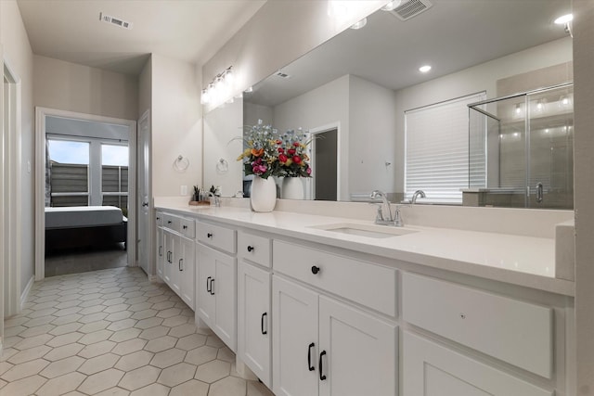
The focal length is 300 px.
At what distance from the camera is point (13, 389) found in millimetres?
1514

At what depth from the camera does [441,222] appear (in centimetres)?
128

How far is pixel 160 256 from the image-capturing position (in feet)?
9.96

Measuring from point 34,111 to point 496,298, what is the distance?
451 cm

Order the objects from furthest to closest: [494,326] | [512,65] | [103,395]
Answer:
[103,395] > [512,65] > [494,326]

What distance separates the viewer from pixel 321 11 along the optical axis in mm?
1845

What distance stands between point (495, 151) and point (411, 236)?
47 cm

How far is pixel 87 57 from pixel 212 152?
184 cm

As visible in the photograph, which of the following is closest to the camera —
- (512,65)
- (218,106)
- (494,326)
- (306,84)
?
(494,326)

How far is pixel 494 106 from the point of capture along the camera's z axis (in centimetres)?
113

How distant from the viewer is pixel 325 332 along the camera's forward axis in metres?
1.04

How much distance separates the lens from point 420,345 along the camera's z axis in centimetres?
76

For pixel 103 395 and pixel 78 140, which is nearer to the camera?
pixel 103 395

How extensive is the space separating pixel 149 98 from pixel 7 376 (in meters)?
2.72

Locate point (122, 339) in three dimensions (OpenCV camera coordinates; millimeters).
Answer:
(-1182, 965, 2014)

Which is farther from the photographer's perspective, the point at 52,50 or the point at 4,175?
the point at 52,50

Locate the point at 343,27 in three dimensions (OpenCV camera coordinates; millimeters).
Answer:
(267, -972, 1688)

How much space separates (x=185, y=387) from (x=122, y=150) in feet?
25.7

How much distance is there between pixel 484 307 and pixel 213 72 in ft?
11.1

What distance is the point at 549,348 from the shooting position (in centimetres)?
56

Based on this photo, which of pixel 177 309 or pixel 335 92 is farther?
pixel 177 309

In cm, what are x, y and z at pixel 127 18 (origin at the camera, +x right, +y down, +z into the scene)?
(-152, -161, 265)

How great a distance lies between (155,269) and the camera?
3326 mm
